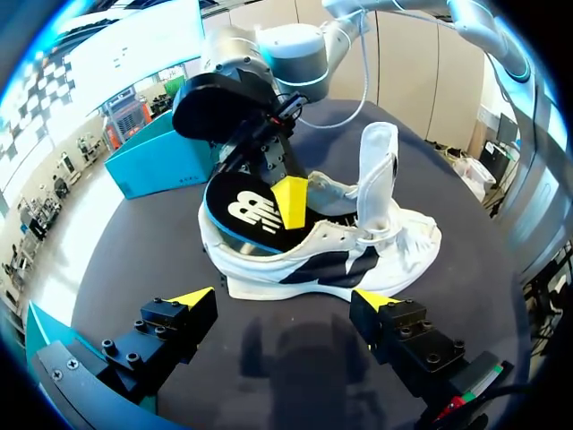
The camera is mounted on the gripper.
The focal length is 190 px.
the point at (218, 190) camera distance	0.13 meters
estimated depth of the point at (147, 98)	4.21 meters
which farther the point at (380, 109) vs the point at (185, 311)	the point at (380, 109)
